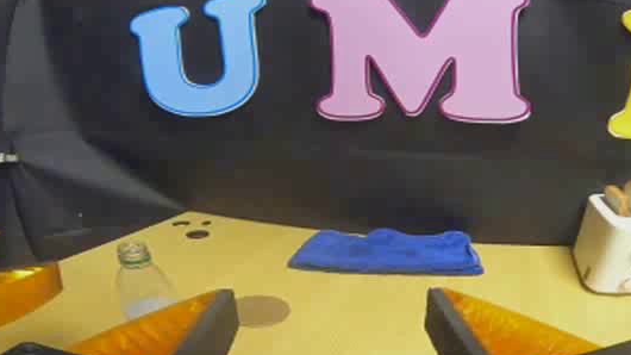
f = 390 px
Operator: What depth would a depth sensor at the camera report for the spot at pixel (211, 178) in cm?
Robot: approximately 84.4 cm
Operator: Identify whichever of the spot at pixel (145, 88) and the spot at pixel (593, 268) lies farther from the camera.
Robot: the spot at pixel (145, 88)
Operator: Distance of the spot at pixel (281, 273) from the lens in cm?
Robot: approximately 66.6 cm
